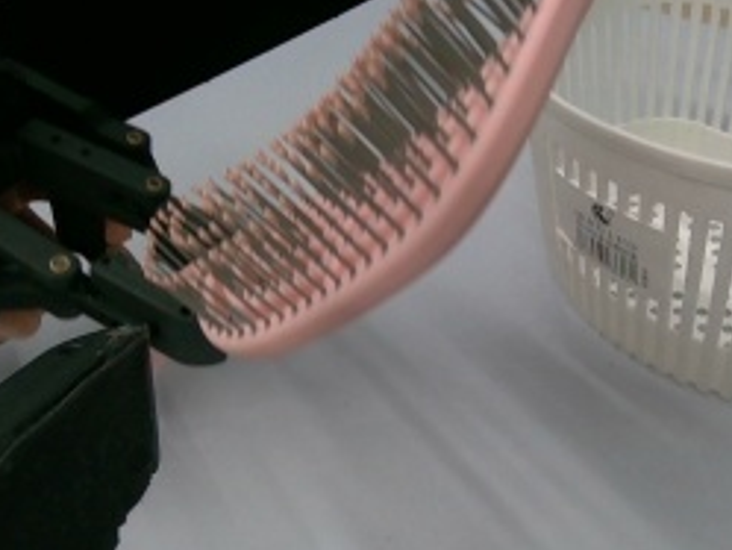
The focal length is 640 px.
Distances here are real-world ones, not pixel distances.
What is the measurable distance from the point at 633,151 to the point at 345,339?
153 millimetres

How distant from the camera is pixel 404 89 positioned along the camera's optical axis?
0.115 metres

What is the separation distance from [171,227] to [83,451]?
0.425ft

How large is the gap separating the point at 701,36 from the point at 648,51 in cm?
2.2

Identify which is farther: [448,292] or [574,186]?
[448,292]

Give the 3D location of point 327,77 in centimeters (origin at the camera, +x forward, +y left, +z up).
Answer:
(46.7, 2.7, 14.2)

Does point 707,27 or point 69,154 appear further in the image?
point 707,27

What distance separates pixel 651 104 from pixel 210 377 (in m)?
0.233

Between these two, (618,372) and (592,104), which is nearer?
(618,372)

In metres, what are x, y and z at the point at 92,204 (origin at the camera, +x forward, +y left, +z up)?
(0.210, 0.087, 0.022)

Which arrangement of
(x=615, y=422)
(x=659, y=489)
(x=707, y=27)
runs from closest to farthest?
(x=659, y=489)
(x=615, y=422)
(x=707, y=27)

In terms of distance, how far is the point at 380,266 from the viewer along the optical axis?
4.22 inches

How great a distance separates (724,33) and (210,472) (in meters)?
0.264

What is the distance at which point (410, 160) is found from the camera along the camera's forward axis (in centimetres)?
11.0

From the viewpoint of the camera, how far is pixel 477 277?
0.942 ft

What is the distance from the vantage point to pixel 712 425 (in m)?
0.208

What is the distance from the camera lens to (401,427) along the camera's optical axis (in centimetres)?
24.2

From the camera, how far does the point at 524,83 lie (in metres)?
0.095

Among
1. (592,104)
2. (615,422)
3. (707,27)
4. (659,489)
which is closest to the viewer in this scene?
(659,489)

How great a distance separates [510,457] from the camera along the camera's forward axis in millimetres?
221

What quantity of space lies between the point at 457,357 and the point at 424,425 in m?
0.033

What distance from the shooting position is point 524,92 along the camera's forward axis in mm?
95

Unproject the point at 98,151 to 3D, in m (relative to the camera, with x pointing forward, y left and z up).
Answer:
(0.205, 0.083, 0.038)
